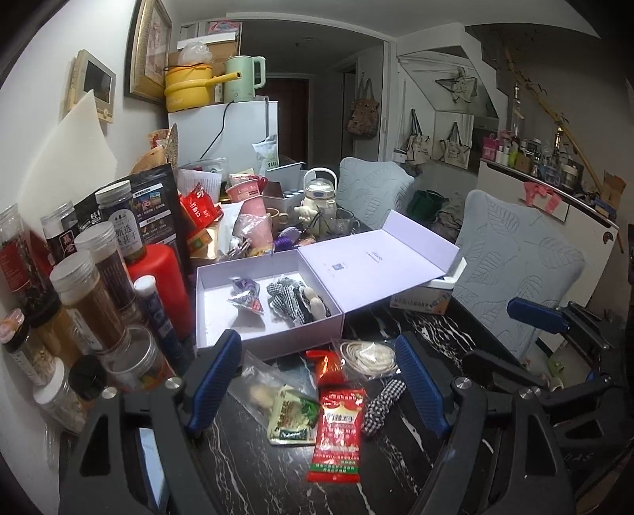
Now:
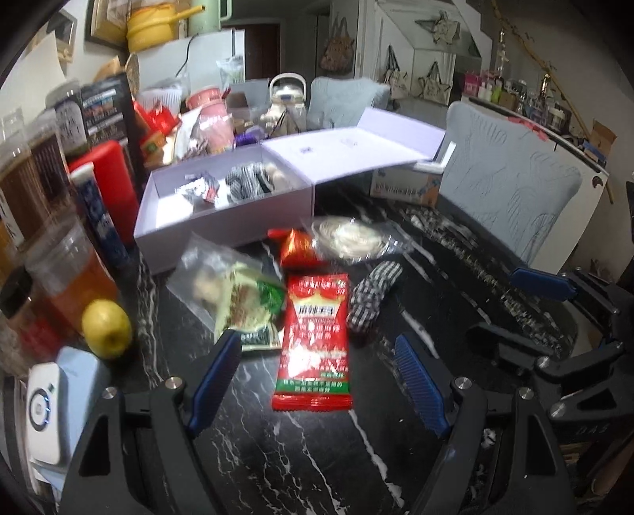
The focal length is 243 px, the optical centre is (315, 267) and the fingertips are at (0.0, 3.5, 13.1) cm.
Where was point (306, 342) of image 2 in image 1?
[332, 440]
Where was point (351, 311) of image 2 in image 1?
[365, 422]
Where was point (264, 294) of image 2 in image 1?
[304, 407]
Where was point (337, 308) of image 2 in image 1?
[355, 416]
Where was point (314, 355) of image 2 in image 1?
[337, 449]
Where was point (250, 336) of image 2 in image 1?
[294, 434]
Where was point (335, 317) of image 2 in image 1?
[353, 423]
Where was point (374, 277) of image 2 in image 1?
[384, 396]
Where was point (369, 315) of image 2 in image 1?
[376, 425]
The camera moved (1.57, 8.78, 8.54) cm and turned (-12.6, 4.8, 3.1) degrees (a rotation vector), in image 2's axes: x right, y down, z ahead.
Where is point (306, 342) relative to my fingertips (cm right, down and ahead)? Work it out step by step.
Match in image 1: (332, 440)
Lens distortion: too large to triangulate
Depth ~ 18.9 cm
Right of the camera ~ -0.7 cm
Down from the camera ~ 6.0 cm
Offset = (right, down, depth) - fingertips = (-0.7, 6.0, 18.9) - (0.0, 3.5, 13.1) = (-0.7, 2.5, 5.8) cm
Between the fingers? no
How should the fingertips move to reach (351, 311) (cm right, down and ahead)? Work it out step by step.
Match in image 1: (365, 422)
Lens distortion: too large to triangulate
Depth ~ 19.5 cm
Right of the camera = (x - centre x) * depth / focal length = (351 - 315) * 19.5 / 243 = 2.9 cm
Down from the camera = (y - centre y) * depth / focal length = (311 - 267) * 19.5 / 243 = 3.5 cm
Offset = (right, down, depth) - fingertips = (2.9, 3.5, 19.5) - (0.0, 3.5, 13.1) = (2.9, 0.0, 6.4) cm
Between the fingers? no
